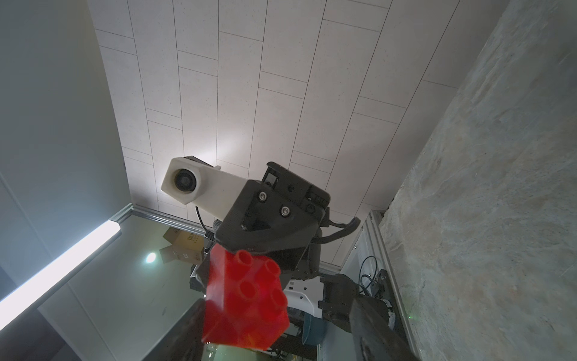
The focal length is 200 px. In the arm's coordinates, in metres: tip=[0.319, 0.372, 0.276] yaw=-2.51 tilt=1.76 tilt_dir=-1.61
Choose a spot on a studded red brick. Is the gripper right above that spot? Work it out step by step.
Studded red brick: at (246, 297)
Where the gripper would land: (281, 306)
Error right in the image ≈ 0.000 m
Error up in the image ≈ -0.006 m (as if seen from straight overhead; perspective puts the point's pixel above the landing spot)
Image right, in the arm's axes = (cos(yaw), sin(yaw)) = (cos(-2.51), sin(-2.51)) = (-0.807, -0.590)
Image up, in the arm's axes = (-sin(yaw), cos(yaw)) = (0.590, -0.807)
Move = error right · image right + error up · image up = 0.000 · (-0.807, -0.590) + (-0.006) · (0.590, -0.807) = (-0.004, 0.005) m
Target = tip + move = (0.319, 0.372) + (-0.004, 0.005) = (0.315, 0.377) m
Length of the move = √((-0.004)² + 0.005²) = 0.006 m
Lined up (within 0.02 m)? 0.006 < 0.02, so yes
